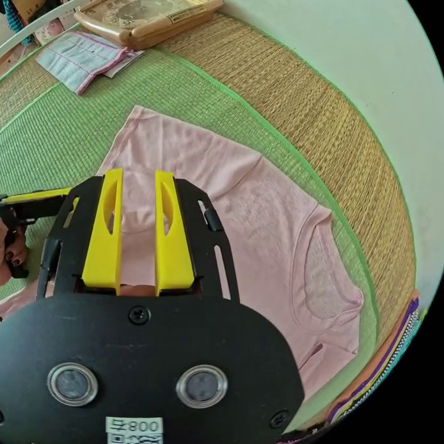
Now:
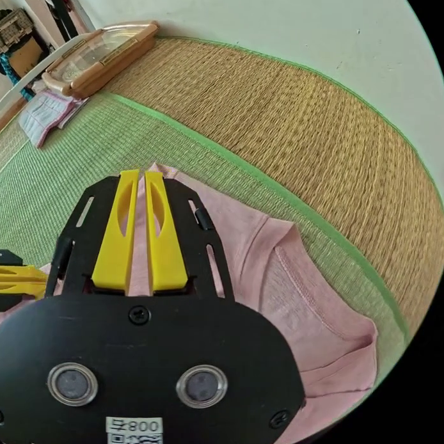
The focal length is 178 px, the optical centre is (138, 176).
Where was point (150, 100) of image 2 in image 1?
[222, 76]
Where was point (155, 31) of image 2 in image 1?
[220, 6]
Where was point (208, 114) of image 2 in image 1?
[277, 108]
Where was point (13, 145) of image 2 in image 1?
[31, 87]
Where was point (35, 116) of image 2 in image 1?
[68, 57]
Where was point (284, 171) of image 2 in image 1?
[324, 172]
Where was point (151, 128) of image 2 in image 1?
[230, 106]
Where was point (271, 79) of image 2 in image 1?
[320, 94]
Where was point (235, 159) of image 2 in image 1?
[297, 154]
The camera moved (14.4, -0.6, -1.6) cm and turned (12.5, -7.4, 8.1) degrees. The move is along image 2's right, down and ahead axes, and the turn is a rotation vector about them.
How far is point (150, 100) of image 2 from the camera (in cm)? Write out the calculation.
In image 1: (222, 76)
Lens distortion: too large to triangulate
Depth ~ 30.5 cm
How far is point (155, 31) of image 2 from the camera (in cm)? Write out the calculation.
In image 1: (220, 6)
Lens distortion: too large to triangulate
Depth ~ 37.4 cm
